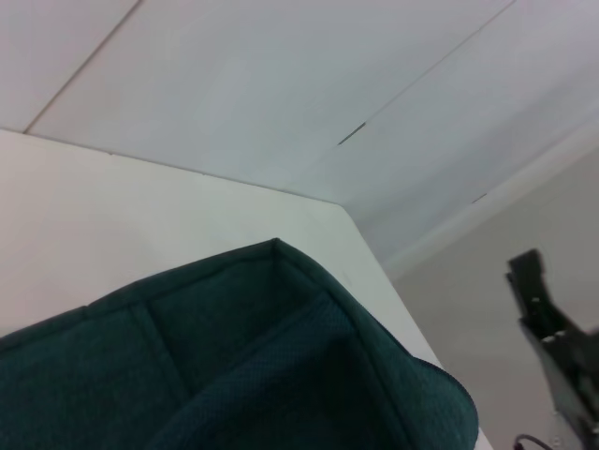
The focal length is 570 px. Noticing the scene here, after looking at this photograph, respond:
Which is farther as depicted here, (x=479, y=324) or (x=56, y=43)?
(x=479, y=324)

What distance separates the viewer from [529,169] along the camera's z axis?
1.273 meters

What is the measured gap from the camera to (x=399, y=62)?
0.601 meters

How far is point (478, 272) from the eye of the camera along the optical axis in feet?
5.041

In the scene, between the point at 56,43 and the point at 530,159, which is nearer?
the point at 56,43

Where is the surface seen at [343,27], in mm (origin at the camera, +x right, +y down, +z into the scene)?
(44, -175, 502)

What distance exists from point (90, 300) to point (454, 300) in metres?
1.320

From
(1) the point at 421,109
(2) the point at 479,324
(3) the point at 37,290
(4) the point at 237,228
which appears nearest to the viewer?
(3) the point at 37,290

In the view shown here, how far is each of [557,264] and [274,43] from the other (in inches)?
47.98

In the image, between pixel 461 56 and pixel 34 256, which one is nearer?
pixel 34 256

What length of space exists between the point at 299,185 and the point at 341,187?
10.3cm

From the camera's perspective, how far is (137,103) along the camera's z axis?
0.464m

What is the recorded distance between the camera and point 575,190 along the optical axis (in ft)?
4.713

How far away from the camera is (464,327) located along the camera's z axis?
1.552 meters

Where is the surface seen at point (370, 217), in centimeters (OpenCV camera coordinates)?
(14.0, -1.9, 104.1)

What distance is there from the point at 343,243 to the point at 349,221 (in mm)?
89

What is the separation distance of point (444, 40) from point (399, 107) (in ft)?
0.352

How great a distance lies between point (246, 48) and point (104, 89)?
0.384ft

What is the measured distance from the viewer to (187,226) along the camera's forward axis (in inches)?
21.03

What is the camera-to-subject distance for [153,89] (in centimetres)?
45.8

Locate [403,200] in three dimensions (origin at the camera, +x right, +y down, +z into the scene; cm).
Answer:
(20.1, -5.0, 104.2)

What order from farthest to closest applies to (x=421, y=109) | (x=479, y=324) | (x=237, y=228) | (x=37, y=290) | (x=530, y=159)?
(x=479, y=324) → (x=530, y=159) → (x=421, y=109) → (x=237, y=228) → (x=37, y=290)

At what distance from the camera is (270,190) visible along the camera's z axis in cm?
73.7
